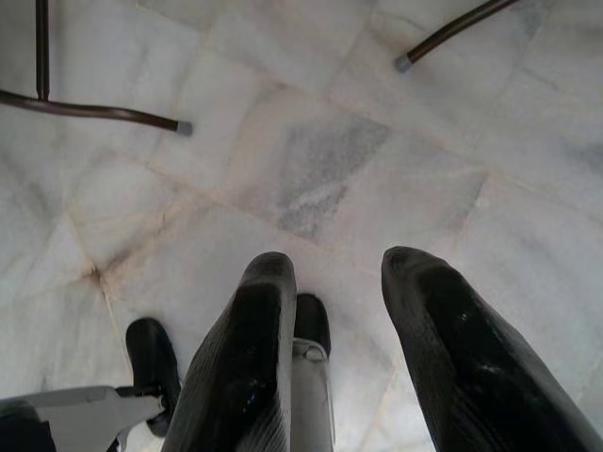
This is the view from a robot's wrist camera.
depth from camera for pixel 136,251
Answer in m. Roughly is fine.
Roughly 0.69 meters from the viewpoint.
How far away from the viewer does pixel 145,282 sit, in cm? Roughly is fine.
Depth: 68 centimeters.
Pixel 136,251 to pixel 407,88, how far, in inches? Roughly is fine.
About 22 inches apart.
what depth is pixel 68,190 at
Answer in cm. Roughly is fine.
73 centimeters or so.
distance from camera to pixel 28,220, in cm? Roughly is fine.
Looks like 72 centimeters.
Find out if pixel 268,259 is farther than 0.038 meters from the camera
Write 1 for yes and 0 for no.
1
